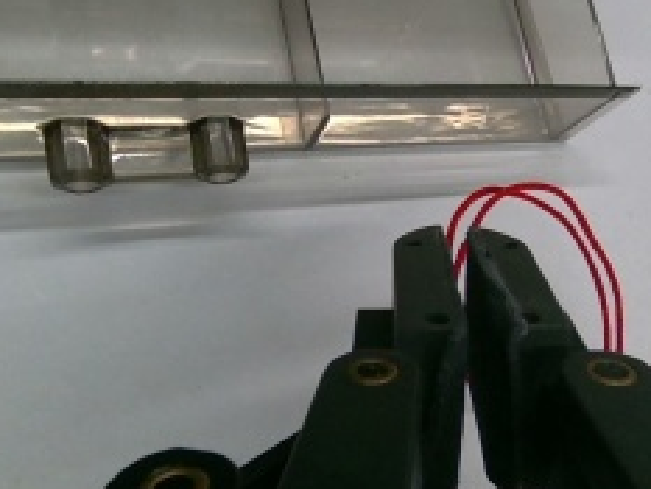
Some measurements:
> depth from camera for the spot at (71, 473)
[cm] Number only.
11.8
> Give the depth of the spot at (613, 339) relative to the camera. [cm] Number only.
15.6
> What's the camera depth reading for the box seen at (241, 107) (cm)? Number only. (Use "N/A" if it's out of view.)
12.2
